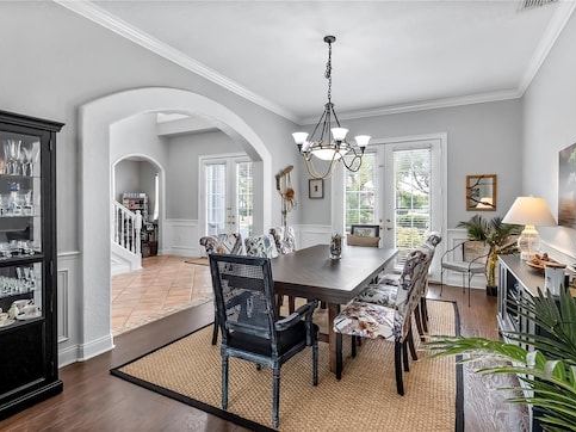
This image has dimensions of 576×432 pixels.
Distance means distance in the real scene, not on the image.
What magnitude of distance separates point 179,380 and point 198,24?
292cm

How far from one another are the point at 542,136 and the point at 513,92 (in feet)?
4.63

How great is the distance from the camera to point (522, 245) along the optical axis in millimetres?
2945

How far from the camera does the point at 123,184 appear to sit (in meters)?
9.53

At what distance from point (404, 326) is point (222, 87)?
11.6ft

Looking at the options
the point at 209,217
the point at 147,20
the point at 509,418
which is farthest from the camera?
the point at 209,217

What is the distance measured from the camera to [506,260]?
308 cm

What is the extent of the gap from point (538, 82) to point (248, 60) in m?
3.20

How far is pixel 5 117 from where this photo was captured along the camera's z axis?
2.11 metres

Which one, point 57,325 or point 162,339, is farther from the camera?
point 162,339

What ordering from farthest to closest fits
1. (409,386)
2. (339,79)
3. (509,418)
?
(339,79), (409,386), (509,418)

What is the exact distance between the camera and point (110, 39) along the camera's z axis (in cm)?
306

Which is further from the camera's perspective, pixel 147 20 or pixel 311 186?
pixel 311 186

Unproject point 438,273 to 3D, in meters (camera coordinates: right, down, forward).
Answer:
(2.38, 0.91, 5.36)

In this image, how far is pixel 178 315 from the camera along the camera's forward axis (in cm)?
397

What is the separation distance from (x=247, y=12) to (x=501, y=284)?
11.1ft

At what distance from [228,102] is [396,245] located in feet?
11.1

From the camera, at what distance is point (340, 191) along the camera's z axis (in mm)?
6050

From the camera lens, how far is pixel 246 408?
7.06 feet

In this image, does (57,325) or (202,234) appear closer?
(57,325)

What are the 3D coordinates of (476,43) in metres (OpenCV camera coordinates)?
(1.85, -1.69, 3.31)

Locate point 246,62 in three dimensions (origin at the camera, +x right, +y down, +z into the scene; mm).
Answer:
(-457, -1706, 3880)

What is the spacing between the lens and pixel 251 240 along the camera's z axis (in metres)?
3.60
